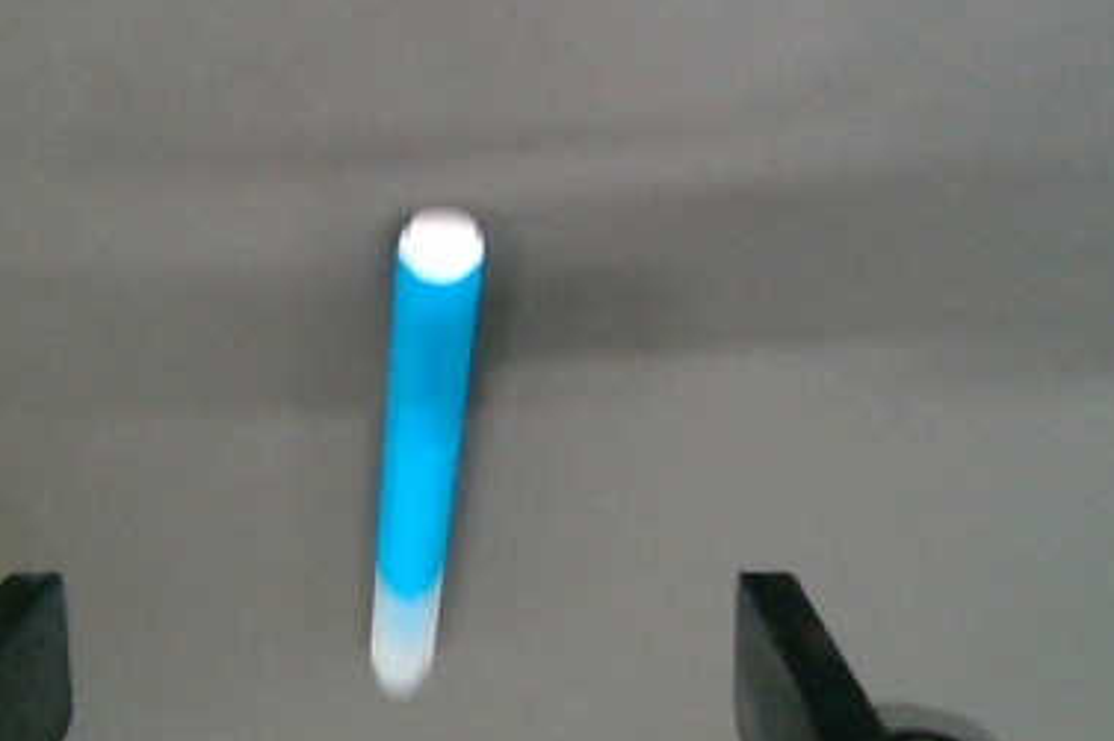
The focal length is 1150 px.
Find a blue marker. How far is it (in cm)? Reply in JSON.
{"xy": [441, 249], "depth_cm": 21.2}
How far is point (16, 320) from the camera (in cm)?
23.6
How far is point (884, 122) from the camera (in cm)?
19.7
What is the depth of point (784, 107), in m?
0.197
